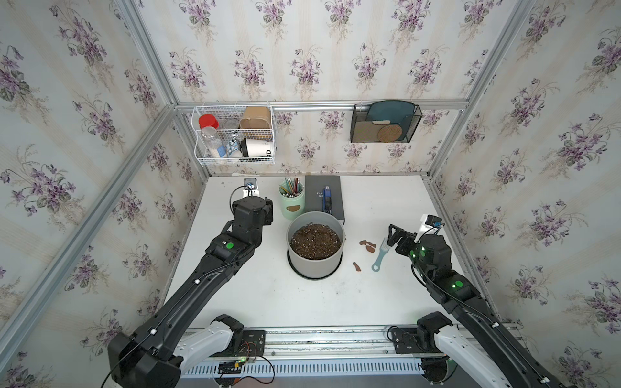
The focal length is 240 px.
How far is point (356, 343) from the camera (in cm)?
75.9
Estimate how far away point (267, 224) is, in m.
0.682
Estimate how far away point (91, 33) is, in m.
0.619
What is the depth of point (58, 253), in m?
0.526
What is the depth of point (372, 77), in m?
0.916
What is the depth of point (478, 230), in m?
0.966
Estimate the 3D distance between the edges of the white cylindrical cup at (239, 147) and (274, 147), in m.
0.137
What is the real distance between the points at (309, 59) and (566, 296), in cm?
107.4
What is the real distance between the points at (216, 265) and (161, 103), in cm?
75.7
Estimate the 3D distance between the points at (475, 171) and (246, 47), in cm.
101.3
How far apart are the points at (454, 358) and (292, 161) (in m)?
0.966
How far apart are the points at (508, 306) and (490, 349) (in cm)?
45.2
